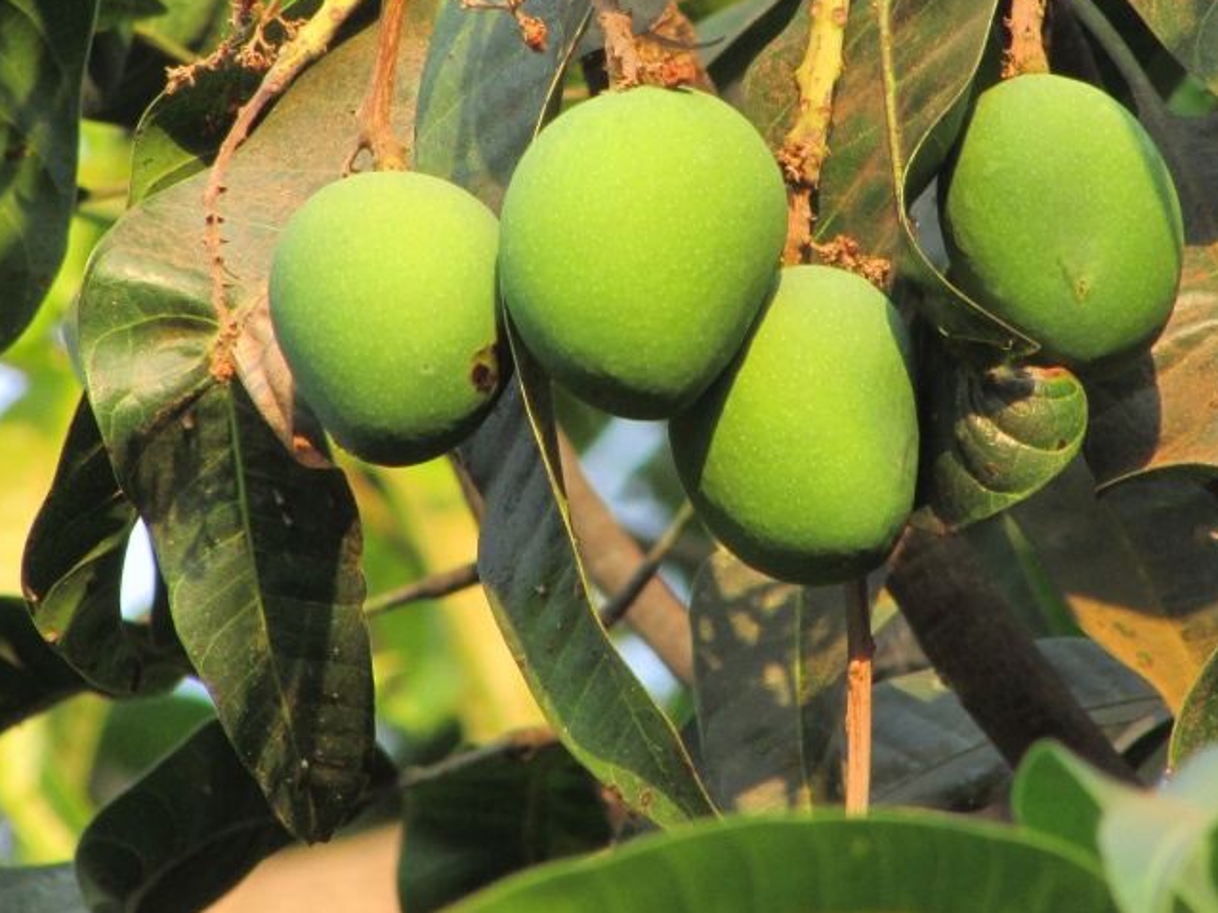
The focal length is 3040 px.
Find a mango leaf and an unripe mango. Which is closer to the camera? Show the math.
Mango leaf: pixel (231, 461), depth ≈ 91.1 cm
Unripe mango: pixel (642, 247), depth ≈ 71.9 cm
Comparison: 71.9 < 91.1
Answer: unripe mango
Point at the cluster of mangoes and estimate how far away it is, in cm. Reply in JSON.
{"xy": [705, 184], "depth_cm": 73.0}
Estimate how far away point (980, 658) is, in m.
1.055
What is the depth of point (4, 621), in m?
1.179
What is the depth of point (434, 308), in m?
0.761
